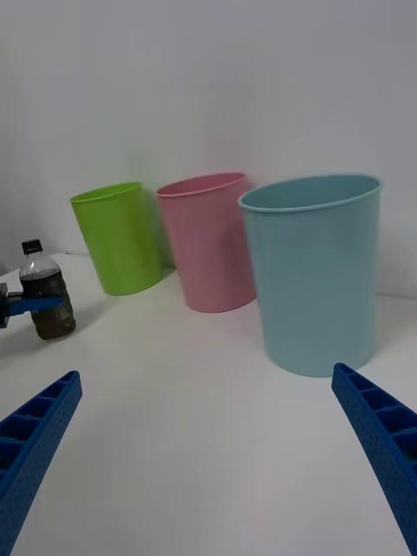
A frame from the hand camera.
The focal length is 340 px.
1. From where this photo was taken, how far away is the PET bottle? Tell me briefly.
58.4 cm or so.
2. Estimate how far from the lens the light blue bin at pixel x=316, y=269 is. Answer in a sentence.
That's 34.9 cm.
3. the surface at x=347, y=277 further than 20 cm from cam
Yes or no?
yes
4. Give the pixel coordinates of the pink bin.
x=208, y=242
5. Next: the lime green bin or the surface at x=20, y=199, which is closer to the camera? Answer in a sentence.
It looks like the lime green bin is nearer.
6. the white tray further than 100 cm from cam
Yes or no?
I don't see a white tray.
